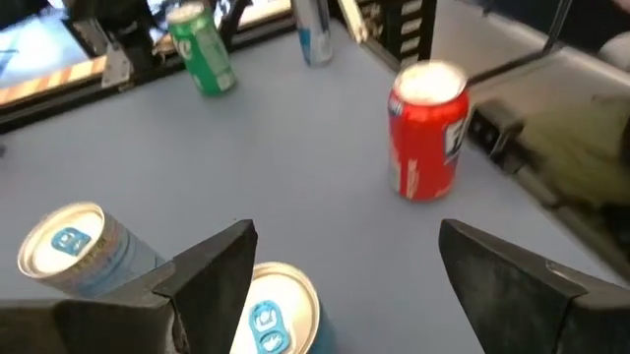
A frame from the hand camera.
Give me a length estimate for the red can at column 427, row 103. Use cm. Answer: 12.9 centimeters
Looking at the red can at column 427, row 103, how wide is it? Use cm. Answer: 5.9 centimeters
Report the depth value at the silver can at column 82, row 255. Use cm. Answer: 18.9 centimeters
Who's farther from the camera here, the red can at column 427, row 103 or the slim blue can at column 285, row 327? Answer: The red can
What's the spatial distance between the slim blue can at column 285, row 327 and the silver can at column 82, row 255? Use cm. Answer: 13.7 centimeters
